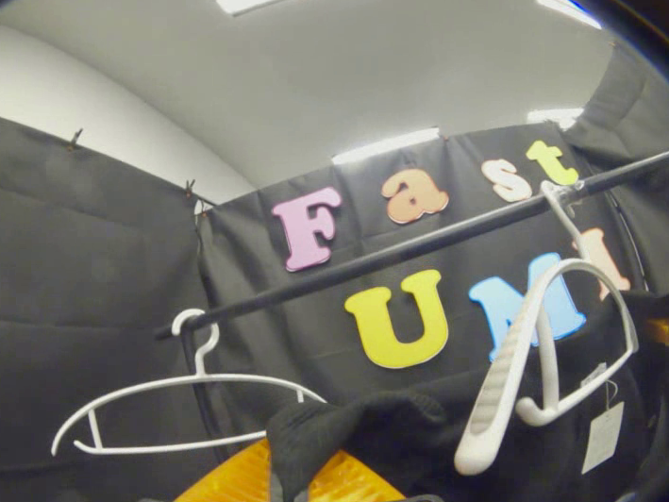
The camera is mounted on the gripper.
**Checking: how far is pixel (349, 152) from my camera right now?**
286.9 cm.

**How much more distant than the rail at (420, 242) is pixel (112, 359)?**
29.0 cm.

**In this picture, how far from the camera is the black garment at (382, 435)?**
12.3 cm.

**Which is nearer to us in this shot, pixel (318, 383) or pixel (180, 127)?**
Pixel (318, 383).

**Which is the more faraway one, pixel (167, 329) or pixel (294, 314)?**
Pixel (294, 314).

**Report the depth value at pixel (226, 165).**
246.2 cm.

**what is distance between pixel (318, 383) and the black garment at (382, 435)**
81.9 cm.

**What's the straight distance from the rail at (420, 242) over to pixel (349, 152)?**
283.1 cm.

